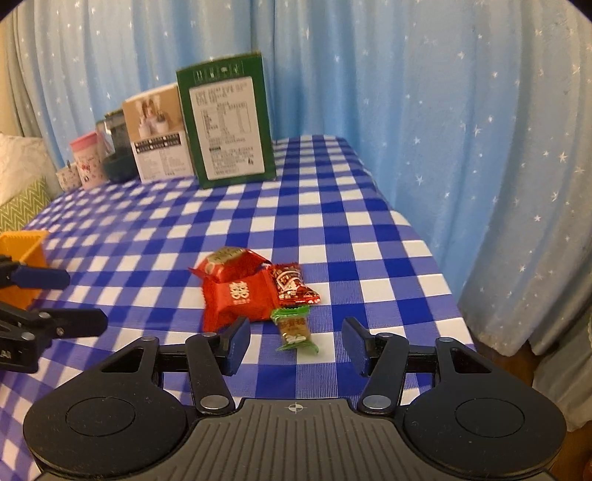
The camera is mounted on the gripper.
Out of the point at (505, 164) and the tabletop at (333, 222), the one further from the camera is the point at (505, 164).
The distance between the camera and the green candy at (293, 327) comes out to 20 centimetres.
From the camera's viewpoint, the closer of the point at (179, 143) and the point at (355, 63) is the point at (179, 143).
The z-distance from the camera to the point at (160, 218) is 37 centimetres.
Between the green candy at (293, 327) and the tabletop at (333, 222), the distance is 16 centimetres.
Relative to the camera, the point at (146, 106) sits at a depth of 41 centimetres.
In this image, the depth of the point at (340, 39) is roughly 51 centimetres.
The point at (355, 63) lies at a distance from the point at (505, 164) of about 49 centimetres.
